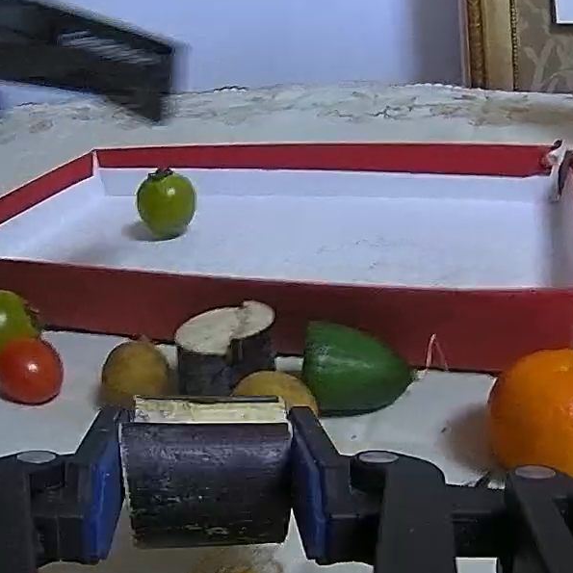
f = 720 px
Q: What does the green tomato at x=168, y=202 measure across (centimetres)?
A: It measures about 3.3 centimetres.
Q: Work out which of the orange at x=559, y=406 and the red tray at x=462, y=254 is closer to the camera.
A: the orange
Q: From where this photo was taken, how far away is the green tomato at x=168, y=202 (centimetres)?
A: Looks like 39.7 centimetres.
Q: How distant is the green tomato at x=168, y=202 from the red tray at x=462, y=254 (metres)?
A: It's about 0.161 metres.
